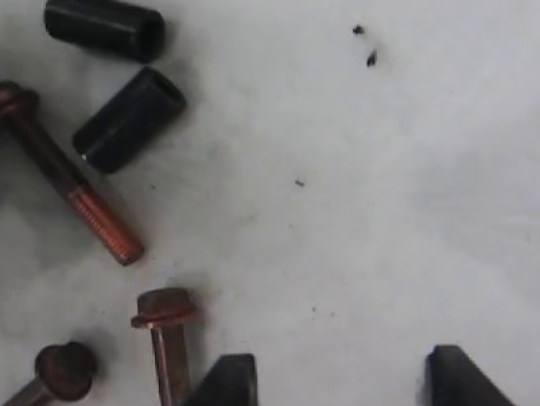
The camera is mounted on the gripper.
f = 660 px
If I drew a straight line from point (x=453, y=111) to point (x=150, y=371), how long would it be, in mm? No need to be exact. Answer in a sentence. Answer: The distance is about 128 millimetres.
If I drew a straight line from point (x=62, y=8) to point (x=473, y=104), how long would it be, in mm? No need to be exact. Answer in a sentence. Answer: The distance is about 130 millimetres.
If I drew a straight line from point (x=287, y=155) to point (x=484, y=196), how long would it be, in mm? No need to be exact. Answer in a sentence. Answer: The distance is about 61 millimetres.
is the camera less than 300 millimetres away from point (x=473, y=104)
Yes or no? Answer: Yes.
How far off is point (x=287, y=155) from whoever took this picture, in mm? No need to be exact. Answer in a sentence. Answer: The depth is 207 millimetres.
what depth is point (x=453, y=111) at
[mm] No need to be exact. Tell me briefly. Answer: Around 190 millimetres.
